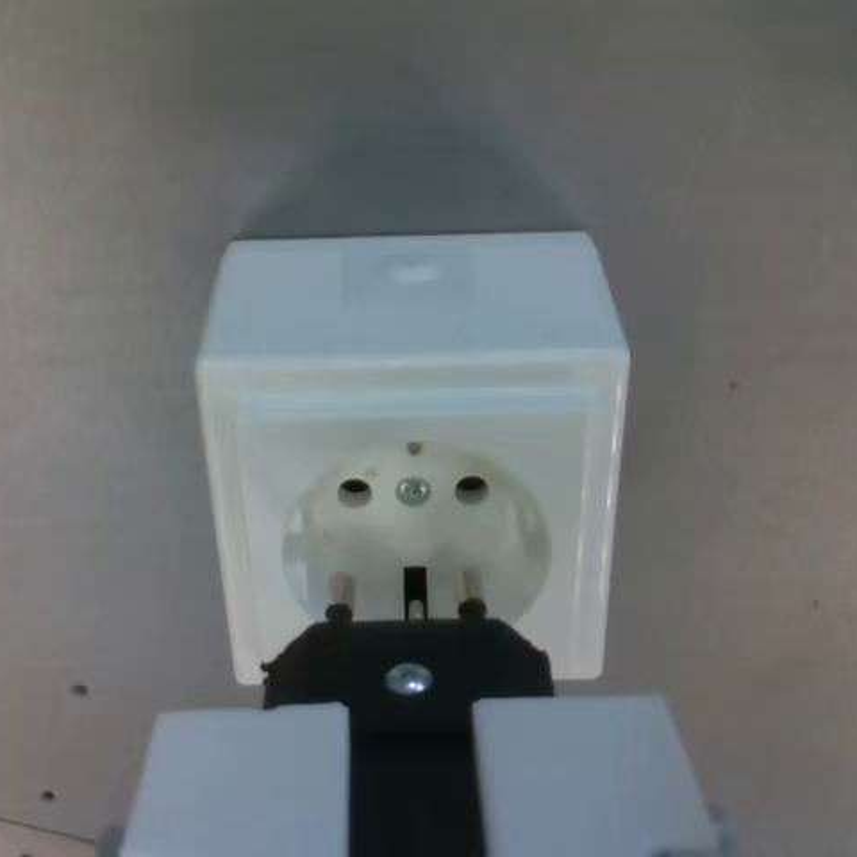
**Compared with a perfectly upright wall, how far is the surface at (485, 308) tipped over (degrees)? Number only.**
2

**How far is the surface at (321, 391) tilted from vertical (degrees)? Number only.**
64

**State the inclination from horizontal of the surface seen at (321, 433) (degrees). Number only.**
5

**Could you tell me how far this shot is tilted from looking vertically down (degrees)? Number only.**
30

